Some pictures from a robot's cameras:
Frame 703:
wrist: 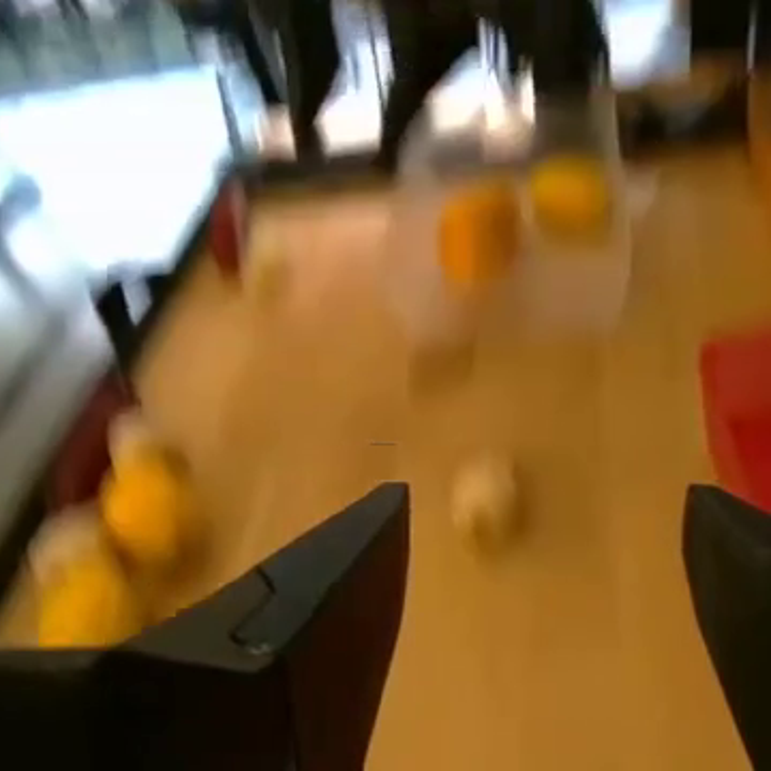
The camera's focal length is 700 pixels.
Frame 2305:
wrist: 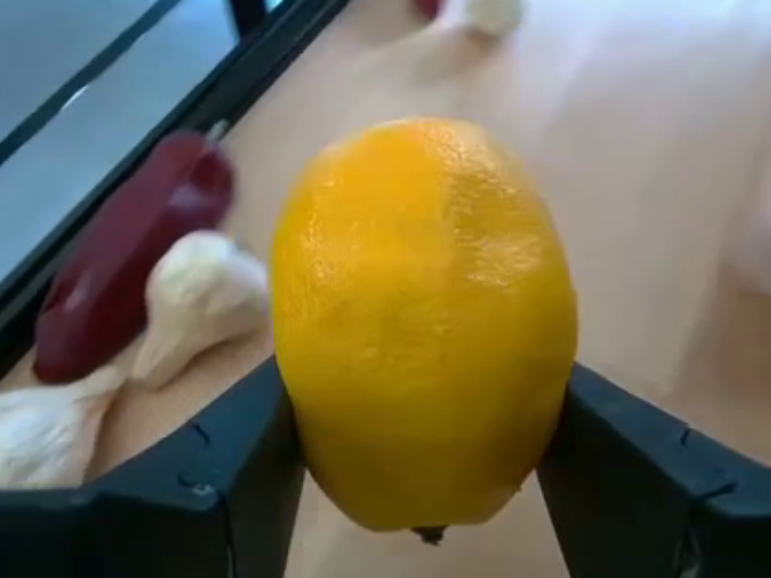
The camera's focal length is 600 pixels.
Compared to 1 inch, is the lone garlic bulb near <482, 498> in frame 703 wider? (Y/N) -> Y
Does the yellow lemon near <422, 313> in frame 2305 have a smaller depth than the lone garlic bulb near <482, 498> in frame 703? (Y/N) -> Y
